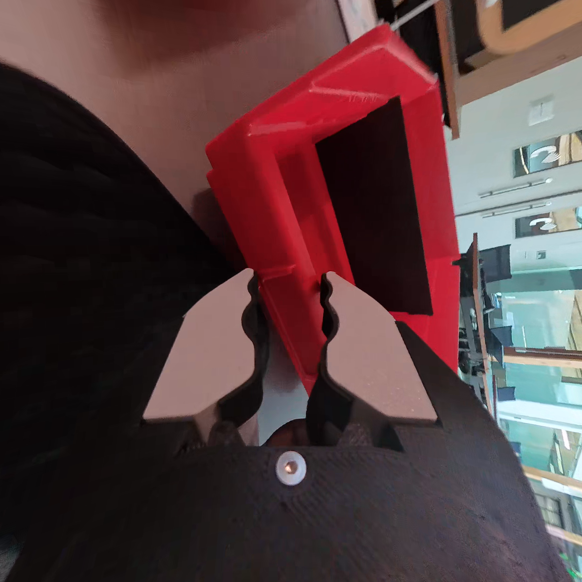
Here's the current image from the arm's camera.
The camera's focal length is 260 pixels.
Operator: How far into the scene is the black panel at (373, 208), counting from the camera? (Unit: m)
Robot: Its depth is about 0.234 meters.
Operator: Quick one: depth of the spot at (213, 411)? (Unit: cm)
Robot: Roughly 6.4 centimeters from the viewpoint.
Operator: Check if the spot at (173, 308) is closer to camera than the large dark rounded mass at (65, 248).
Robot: no
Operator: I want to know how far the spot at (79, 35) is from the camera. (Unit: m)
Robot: I'd say 0.110 meters.
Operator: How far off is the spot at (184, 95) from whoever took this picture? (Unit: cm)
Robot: Depth: 14.8 centimeters.
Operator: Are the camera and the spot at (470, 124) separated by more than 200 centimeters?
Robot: yes
